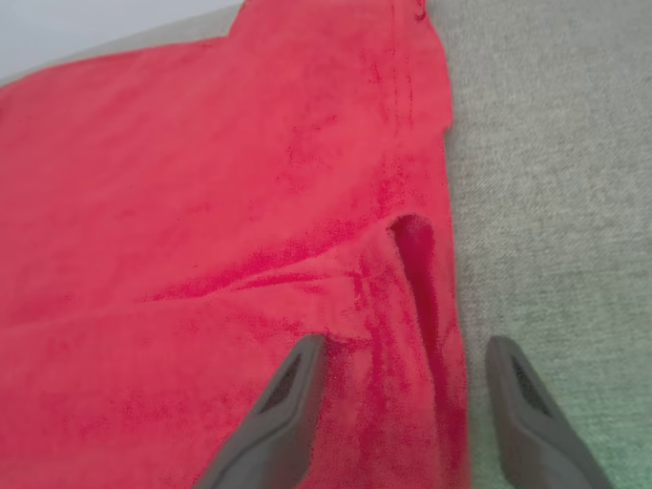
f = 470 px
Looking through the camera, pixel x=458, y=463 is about 9.0 cm away.
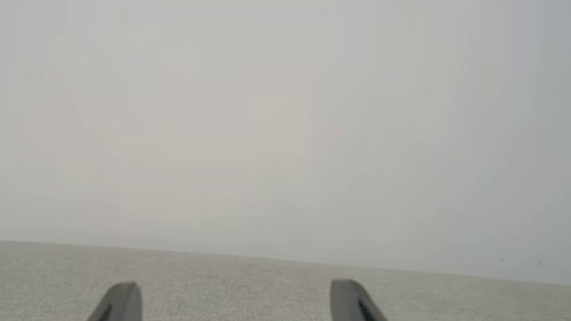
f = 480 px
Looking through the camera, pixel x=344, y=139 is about 66.2 cm away.
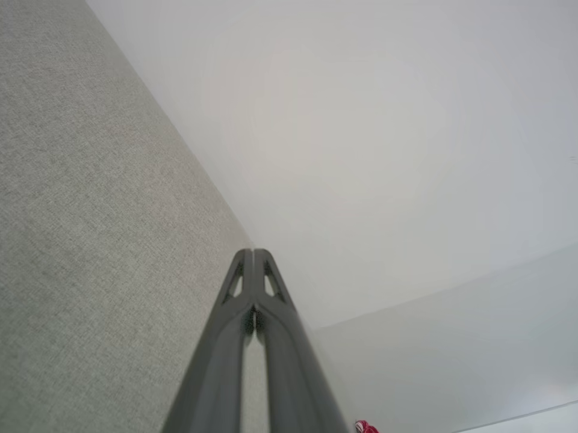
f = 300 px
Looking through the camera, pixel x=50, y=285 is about 15.3 cm away.
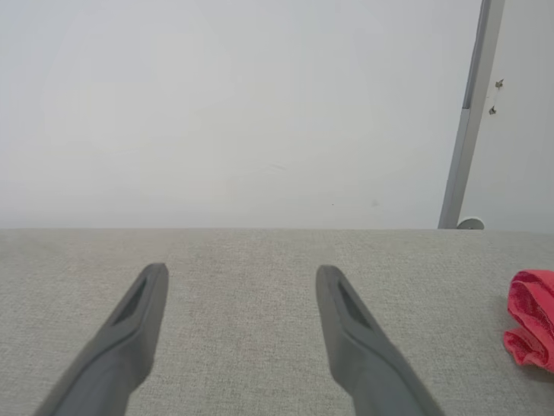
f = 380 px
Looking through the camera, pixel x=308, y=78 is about 53.9 cm away.
